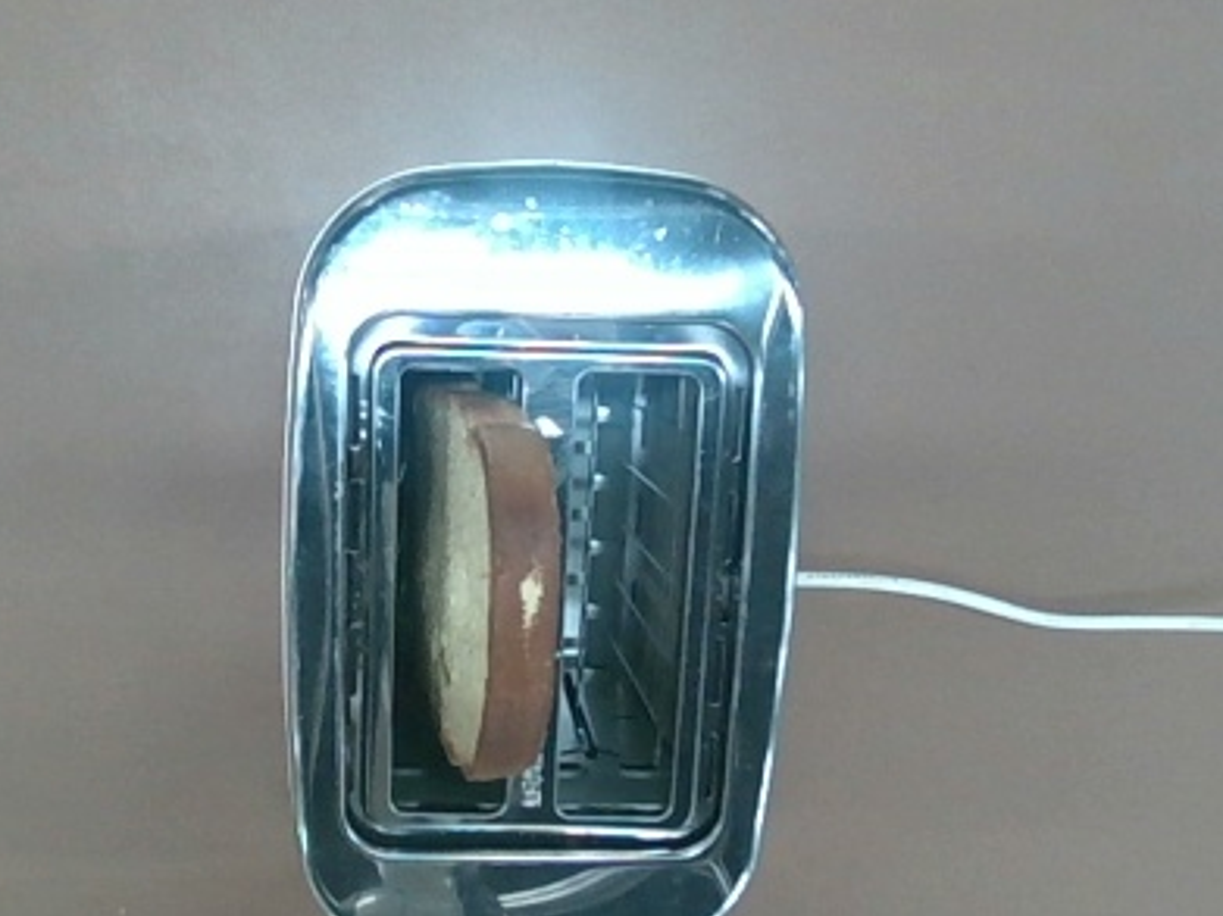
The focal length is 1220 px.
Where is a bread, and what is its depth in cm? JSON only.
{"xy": [489, 551], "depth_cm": 31.0}
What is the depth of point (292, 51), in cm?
50.3
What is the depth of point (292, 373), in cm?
35.5
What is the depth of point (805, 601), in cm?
55.2
